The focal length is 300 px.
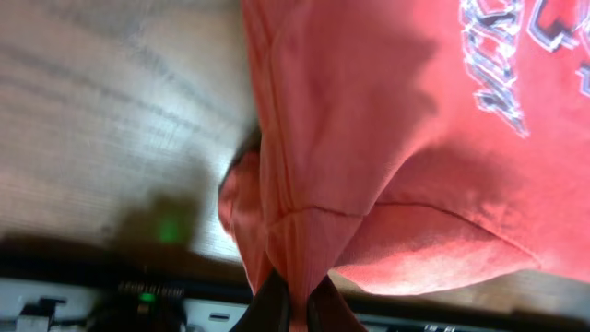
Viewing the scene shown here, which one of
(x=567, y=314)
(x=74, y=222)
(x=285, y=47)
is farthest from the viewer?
(x=567, y=314)

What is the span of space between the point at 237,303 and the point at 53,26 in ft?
0.712

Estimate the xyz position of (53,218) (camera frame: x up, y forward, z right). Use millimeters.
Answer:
(-35, 202, -166)

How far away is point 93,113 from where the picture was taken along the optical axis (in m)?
0.180

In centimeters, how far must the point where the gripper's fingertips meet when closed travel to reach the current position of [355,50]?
13.1

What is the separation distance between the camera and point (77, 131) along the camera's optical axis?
18.2 centimetres

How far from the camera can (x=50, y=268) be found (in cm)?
20.5

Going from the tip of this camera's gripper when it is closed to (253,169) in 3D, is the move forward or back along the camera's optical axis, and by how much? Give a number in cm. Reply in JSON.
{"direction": "forward", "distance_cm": 11.1}

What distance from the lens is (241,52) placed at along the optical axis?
0.181 metres

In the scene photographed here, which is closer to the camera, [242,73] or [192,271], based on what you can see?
[242,73]

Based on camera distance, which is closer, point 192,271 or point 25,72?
point 25,72

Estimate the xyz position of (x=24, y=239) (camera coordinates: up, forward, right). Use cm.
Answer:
(-5.0, 20.4, -18.8)

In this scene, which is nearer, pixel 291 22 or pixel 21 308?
pixel 291 22

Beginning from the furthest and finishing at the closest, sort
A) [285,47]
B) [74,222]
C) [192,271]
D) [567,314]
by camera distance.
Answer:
[567,314] > [192,271] > [74,222] > [285,47]

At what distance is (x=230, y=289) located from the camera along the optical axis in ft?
0.827

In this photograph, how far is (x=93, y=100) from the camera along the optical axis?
177mm

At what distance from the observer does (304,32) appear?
0.160 m

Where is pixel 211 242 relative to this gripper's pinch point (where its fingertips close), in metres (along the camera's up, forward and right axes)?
(-0.026, 0.141, -0.067)

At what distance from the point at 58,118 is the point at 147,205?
0.247 ft

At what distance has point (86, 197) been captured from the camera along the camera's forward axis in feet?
0.658

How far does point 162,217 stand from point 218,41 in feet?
0.426

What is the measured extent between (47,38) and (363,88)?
6.91 inches

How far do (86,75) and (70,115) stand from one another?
2.7cm

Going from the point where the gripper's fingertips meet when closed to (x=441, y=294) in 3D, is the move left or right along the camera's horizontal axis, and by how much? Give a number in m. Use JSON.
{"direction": "right", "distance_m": 0.157}

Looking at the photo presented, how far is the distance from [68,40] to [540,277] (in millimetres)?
491

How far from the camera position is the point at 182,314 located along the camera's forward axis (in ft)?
0.733

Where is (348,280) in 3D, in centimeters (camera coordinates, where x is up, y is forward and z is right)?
(-10.9, 28.5, 4.8)
